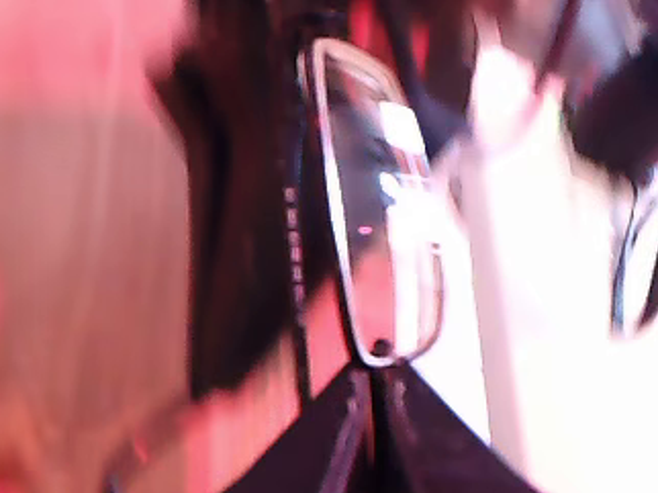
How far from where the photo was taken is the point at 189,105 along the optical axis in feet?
0.70

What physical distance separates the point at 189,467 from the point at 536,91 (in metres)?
0.35

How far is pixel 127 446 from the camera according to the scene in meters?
0.29

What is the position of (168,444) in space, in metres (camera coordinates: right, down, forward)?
(-0.051, 0.063, 0.300)

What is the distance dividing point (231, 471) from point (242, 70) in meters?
0.16

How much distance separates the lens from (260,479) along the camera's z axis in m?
0.10

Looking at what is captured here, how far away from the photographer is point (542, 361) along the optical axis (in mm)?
431

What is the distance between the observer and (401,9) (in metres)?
0.18

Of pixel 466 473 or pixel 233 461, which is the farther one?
pixel 233 461

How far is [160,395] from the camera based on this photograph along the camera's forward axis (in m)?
0.31

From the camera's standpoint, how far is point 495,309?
432 mm

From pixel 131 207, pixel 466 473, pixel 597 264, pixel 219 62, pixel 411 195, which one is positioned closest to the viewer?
pixel 466 473

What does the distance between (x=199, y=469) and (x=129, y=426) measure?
26mm

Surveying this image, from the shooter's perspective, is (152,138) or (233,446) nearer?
(233,446)

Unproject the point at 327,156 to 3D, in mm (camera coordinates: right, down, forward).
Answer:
(0, -13, 137)

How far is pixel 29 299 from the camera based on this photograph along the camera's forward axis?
29.9cm

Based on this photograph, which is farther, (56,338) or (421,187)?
(56,338)

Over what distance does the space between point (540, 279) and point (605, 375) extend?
5.5 cm

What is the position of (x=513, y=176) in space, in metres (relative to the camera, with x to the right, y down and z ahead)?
(0.100, -0.038, 0.498)

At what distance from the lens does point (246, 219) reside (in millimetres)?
197

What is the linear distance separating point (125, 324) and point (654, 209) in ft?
1.22

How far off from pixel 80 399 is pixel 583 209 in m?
0.33

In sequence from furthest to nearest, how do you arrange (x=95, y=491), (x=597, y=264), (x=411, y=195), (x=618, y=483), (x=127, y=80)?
(x=597, y=264)
(x=618, y=483)
(x=127, y=80)
(x=95, y=491)
(x=411, y=195)
